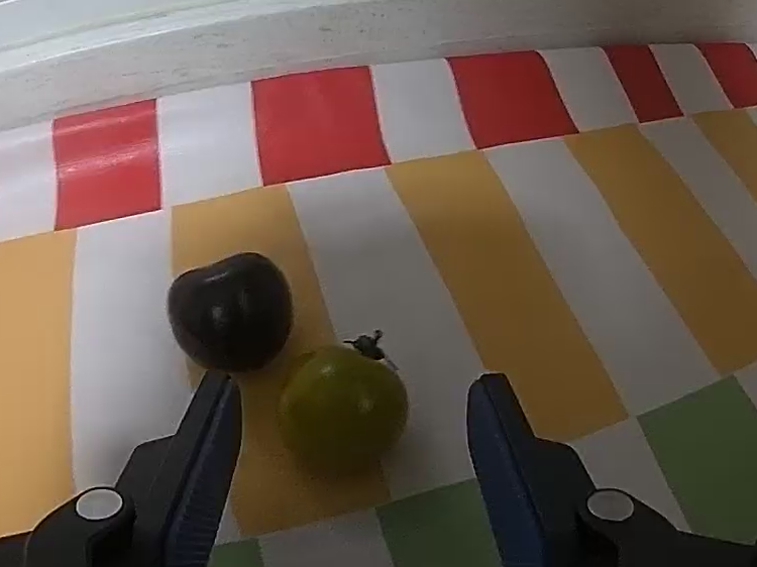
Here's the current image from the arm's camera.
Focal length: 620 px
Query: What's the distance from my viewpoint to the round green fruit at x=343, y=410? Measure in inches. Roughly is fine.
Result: around 5 in
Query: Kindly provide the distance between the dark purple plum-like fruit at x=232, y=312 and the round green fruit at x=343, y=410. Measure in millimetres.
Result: around 36 mm
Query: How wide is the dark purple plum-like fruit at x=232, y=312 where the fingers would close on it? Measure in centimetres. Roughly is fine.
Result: around 3 cm
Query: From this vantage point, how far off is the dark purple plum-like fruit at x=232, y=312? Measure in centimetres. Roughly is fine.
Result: around 14 cm
